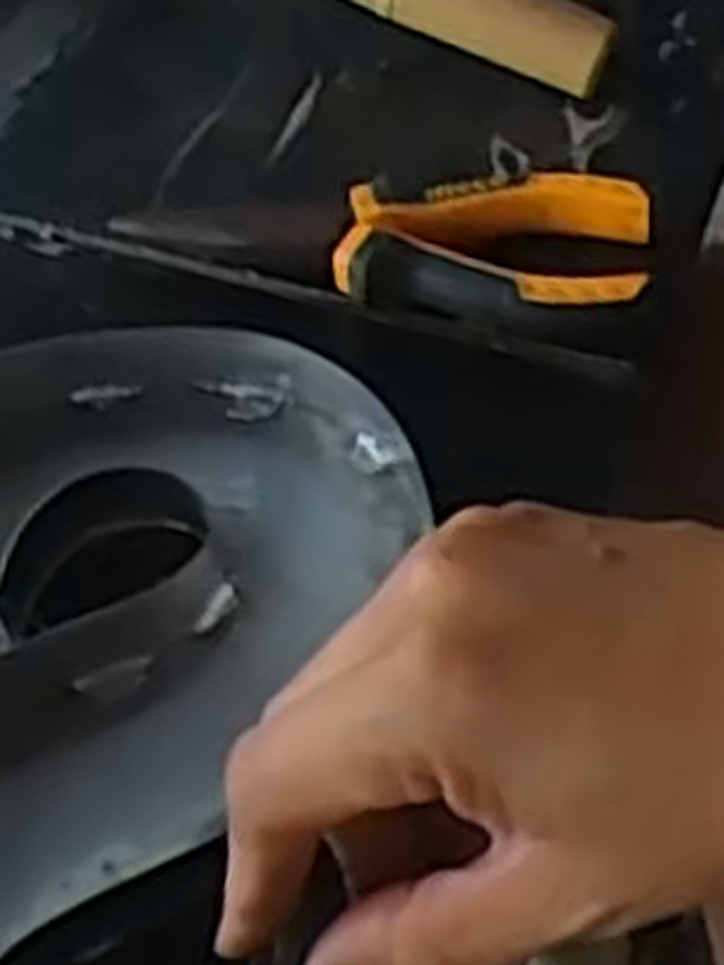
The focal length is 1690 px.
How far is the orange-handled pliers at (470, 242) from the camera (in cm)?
48.7
